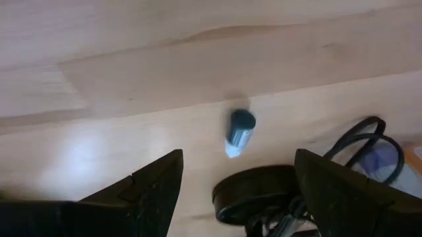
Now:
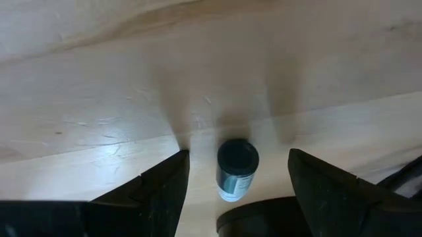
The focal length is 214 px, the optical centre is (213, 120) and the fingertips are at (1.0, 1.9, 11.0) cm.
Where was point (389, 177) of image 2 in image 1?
[335, 144]
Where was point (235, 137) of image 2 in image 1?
[238, 108]
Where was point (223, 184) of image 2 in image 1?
[229, 137]
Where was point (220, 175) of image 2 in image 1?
[230, 132]
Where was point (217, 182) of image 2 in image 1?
[224, 138]
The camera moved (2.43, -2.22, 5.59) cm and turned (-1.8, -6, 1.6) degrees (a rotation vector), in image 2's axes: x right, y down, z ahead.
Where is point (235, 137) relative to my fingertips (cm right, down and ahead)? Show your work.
Same point in image 1: (238, 108)
Lens distortion: small
Without the rotation = (238, 108) rotated by (1.8, 6, -1.6) degrees = (261, 100)
Parallax in y = 100 − 137 = -37 px
Pixels from centre = 100 − 120 = -20 px
Depth = (focal length × move down − pixels from centre × move ahead) / parallax = (214 × (-2.22) − (-20) × 5.59) / (-37) = (-475.08 − (-111.8)) / (-37) = -363.28 / (-37) = 9.8 cm
Right of the camera = (x − centre x) × depth / focal length = (235 − 213) × 9.8 / 214 = 1.0 cm
Down from the camera = (y − centre y) × depth / focal length = (137 − 120) × 9.8 / 214 = 0.8 cm
Offset = (right, down, depth) − fingertips = (1.0, 0.8, 9.8) − (1.0, 1.9, 11.0) = (0.0, -1.1, -1.2) cm
Between the fingers? maybe
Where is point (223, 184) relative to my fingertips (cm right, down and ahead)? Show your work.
Same point in image 1: (229, 137)
Lens distortion: small
Without the rotation = (229, 137) rotated by (1.8, 6, -1.6) degrees = (252, 130)
Parallax in y = 130 − 184 = -54 px
Pixels from centre = 130 − 120 = 10 px
Depth = (focal length × move down − pixels from centre × move ahead) / parallax = (214 × (-2.22) − 10 × 5.59) / (-54) = (-475.08 − 55.9) / (-54) = -530.98 / (-54) = 9.8 cm
Right of the camera = (x − centre x) × depth / focal length = (223 − 213) × 9.8 / 214 = 0.5 cm
Down from the camera = (y − centre y) × depth / focal length = (184 − 120) × 9.8 / 214 = 2.9 cm
Offset = (right, down, depth) − fingertips = (0.5, 2.9, 9.8) − (1.0, 1.9, 11.0) = (-0.5, 1.0, -1.2) cm
Between the fingers? yes
